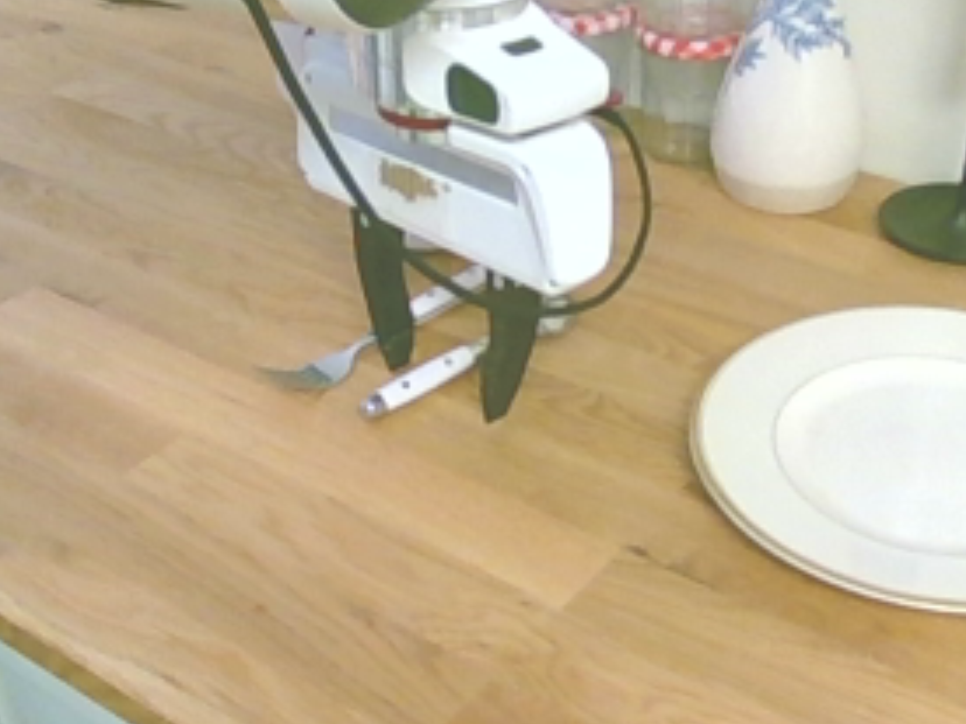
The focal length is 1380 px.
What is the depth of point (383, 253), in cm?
74.1
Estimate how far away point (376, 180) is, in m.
0.705
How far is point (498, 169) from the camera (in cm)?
64.2
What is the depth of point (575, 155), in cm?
62.3
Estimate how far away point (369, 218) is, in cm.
73.4
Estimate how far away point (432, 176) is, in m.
0.673
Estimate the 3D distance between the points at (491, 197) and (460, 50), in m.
0.070
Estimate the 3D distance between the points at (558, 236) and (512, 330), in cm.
8.0
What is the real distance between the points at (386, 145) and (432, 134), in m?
0.050
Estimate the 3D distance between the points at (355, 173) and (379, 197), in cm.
2.0
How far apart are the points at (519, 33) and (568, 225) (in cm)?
9.1
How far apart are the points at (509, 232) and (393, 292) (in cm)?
13.0
